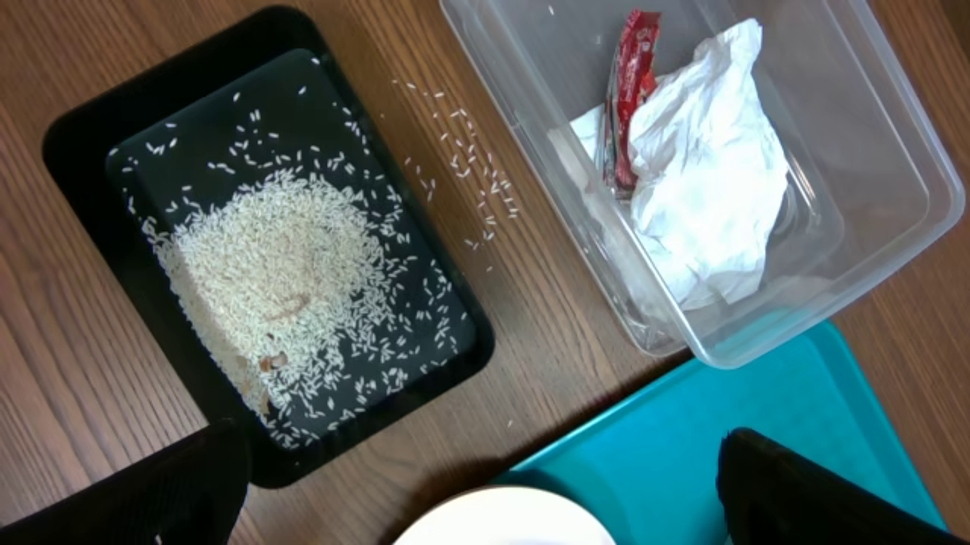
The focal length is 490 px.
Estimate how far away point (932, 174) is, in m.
0.281
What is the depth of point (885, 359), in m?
0.391
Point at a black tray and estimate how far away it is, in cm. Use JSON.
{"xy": [275, 43], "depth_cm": 33.3}
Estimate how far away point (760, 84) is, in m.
0.367
